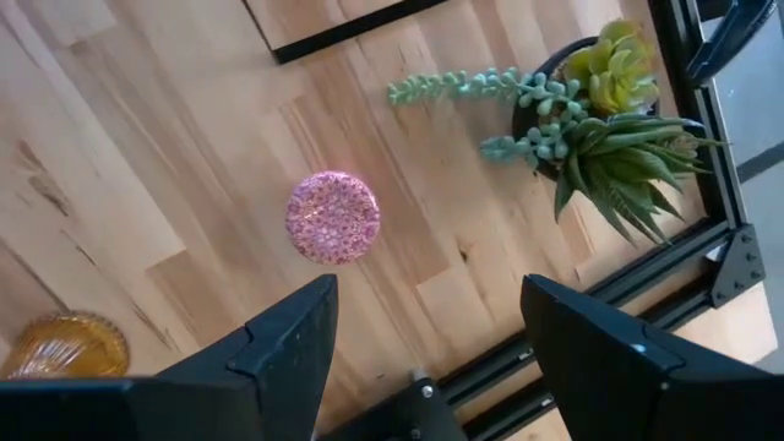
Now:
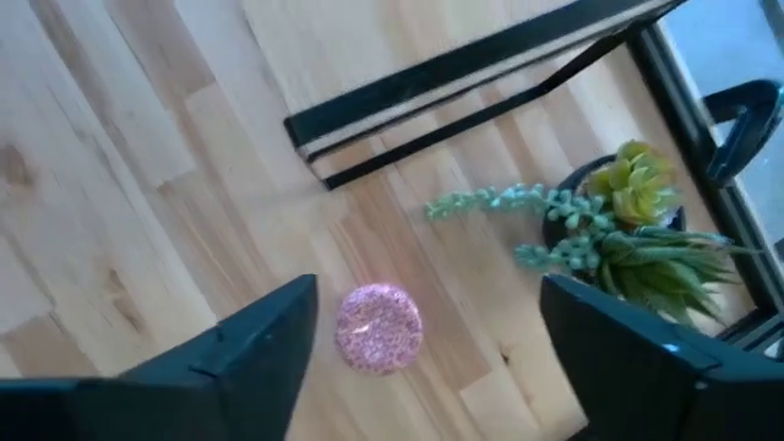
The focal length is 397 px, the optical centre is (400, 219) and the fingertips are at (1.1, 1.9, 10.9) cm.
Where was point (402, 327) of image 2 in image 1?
[359, 214]
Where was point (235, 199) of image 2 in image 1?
[167, 65]
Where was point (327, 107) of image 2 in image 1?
out of view
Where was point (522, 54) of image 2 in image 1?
out of view
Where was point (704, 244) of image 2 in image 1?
[675, 135]
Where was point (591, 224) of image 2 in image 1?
[563, 111]
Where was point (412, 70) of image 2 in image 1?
out of view
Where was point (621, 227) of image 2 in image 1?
[594, 115]
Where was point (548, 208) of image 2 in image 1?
[520, 94]
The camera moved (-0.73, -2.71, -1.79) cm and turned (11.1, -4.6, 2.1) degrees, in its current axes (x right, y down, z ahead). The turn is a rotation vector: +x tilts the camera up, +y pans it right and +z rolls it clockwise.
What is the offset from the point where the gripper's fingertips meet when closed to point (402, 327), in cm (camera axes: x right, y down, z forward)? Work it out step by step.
In image 1: (359, 214)
Lens distortion: small
With the camera's turn undone = (359, 214) rotated by (-11.1, 4.6, -2.1) degrees = (392, 293)
Disparity in y = 293 - 327 = -34 px
Pixels from centre = 293 - 219 = 74 px
Depth = (focal length * move down - pixels from centre * move ahead) / disparity = (397 * (-2.71) - 74 * (-1.79)) / (-34) = (-1075.87 - (-132.46)) / (-34) = -943.41 / (-34) = 27.7 cm
Right of the camera = (x - centre x) * depth / focal length = (402 - 400) * 27.7 / 397 = 0.1 cm
Down from the camera = (y - centre y) * depth / focal length = (327 - 219) * 27.7 / 397 = 7.5 cm
From the fingertips = (right, down, depth) - fingertips = (0.1, 7.5, 27.7) - (1.1, 1.9, 10.9) = (-1.0, 5.6, 16.8) cm
Is that point where the fingertips would close? no
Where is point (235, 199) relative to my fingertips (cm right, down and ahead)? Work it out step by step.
In image 1: (167, 65)
Lens distortion: small
With the camera's turn undone = (167, 65) rotated by (-11.1, 4.6, -2.1) degrees = (215, 160)
Disparity in y = 160 - 199 = -39 px
Pixels from centre = 160 - 219 = -59 px
Depth = (focal length * move down - pixels from centre * move ahead) / disparity = (397 * (-2.71) - (-59) * (-1.79)) / (-39) = (-1075.87 - 105.61) / (-39) = -1181.48 / (-39) = 30.3 cm
Right of the camera = (x - centre x) * depth / focal length = (235 - 400) * 30.3 / 397 = -12.6 cm
Down from the camera = (y - centre y) * depth / focal length = (199 - 219) * 30.3 / 397 = -1.5 cm
From the fingertips = (right, down, depth) - fingertips = (-12.6, -1.5, 30.3) - (1.1, 1.9, 10.9) = (-13.7, -3.4, 19.4) cm
Is that point where the fingertips would close? no
